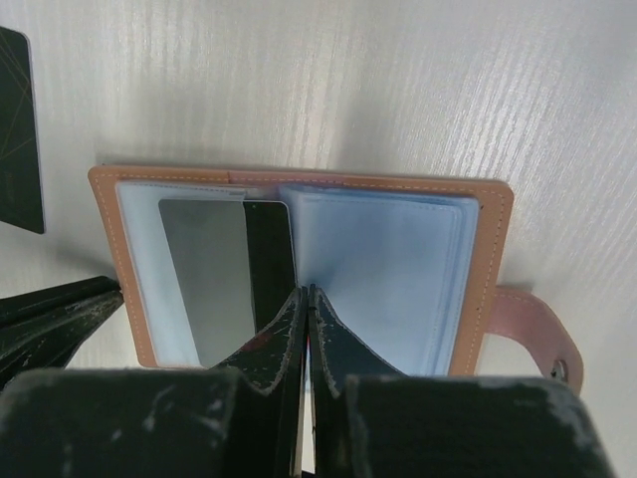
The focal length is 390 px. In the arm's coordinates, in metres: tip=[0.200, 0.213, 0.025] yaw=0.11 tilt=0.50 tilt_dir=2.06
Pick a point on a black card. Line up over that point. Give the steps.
Black card: at (21, 191)
Where the gripper would land: (315, 278)
Offset right in the picture ≈ -0.133 m
Offset up in the picture ≈ 0.029 m
Picture right, in the arm's axes = (cos(yaw), sin(yaw)) = (cos(0.11), sin(0.11)) = (0.994, 0.110)
Picture up, in the arm's axes = (-sin(yaw), cos(yaw)) = (-0.110, 0.994)
Move = offset right × picture right + offset up × picture up = -0.133 × (0.994, 0.110) + 0.029 × (-0.110, 0.994) = (-0.135, 0.014) m
New position = tip + move = (0.200, 0.213) + (-0.135, 0.014) = (0.065, 0.227) m
Length of the move = √((-0.135)² + 0.014²) = 0.136 m
Lined up before moving (within 0.02 m)? 0.136 ≥ 0.02, so no
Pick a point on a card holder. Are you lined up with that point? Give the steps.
Card holder: at (470, 209)
Where the gripper would land: (315, 278)
Offset right in the picture ≈ 0.054 m
Offset up in the picture ≈ 0.035 m
Picture right, in the arm's axes = (cos(yaw), sin(yaw)) = (cos(0.11), sin(0.11)) = (0.994, 0.110)
Picture up, in the arm's axes = (-sin(yaw), cos(yaw)) = (-0.110, 0.994)
Move = offset right × picture right + offset up × picture up = 0.054 × (0.994, 0.110) + 0.035 × (-0.110, 0.994) = (0.050, 0.041) m
New position = tip + move = (0.200, 0.213) + (0.050, 0.041) = (0.250, 0.254) m
Length of the move = √(0.050² + 0.041²) = 0.065 m
Lined up (within 0.02 m)? 0.065 ≥ 0.02, so no
